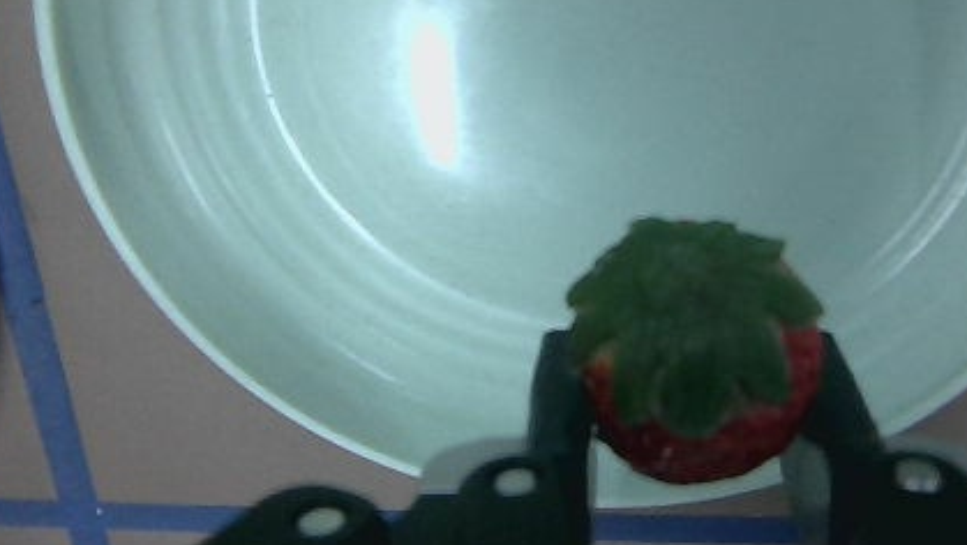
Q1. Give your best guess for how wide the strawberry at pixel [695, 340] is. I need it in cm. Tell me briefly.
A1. I'd say 3.1 cm.

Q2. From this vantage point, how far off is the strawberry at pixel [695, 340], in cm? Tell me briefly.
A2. The camera is 13.1 cm from the strawberry at pixel [695, 340].

